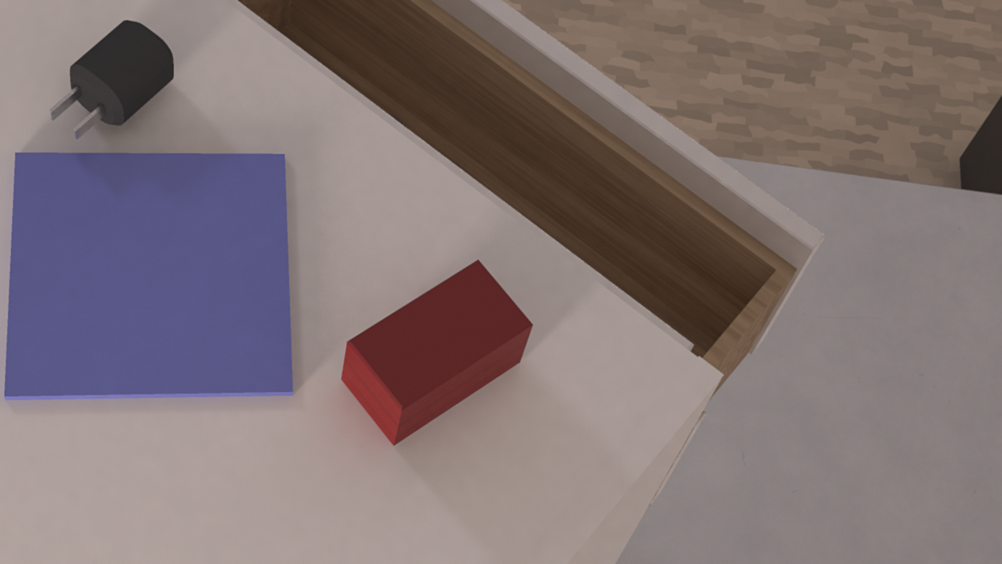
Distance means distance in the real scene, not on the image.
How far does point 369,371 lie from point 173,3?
7.89 inches

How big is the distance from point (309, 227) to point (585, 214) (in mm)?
334

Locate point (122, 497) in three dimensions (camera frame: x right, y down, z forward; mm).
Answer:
(-136, 77, 669)

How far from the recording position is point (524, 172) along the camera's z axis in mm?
1054

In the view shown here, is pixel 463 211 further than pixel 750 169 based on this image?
No

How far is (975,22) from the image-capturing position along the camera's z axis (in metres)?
2.508

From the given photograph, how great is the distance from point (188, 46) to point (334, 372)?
6.23 inches

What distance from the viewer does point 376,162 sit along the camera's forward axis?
0.751 metres

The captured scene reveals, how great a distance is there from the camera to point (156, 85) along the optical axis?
73.6cm

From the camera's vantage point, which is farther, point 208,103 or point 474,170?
point 474,170

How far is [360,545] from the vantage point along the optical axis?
67.3 centimetres

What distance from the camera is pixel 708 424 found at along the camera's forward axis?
1347 millimetres

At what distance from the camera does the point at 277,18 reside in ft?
3.572

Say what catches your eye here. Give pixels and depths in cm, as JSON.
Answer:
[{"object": "plug", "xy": [118, 76], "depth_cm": 72.1}, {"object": "tile", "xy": [148, 276], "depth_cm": 70.8}]

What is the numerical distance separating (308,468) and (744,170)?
83.0 centimetres

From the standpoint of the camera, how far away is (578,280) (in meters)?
0.738

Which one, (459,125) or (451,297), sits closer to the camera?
(451,297)

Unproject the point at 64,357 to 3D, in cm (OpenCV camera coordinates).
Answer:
(-16.1, 2.8, 68.8)
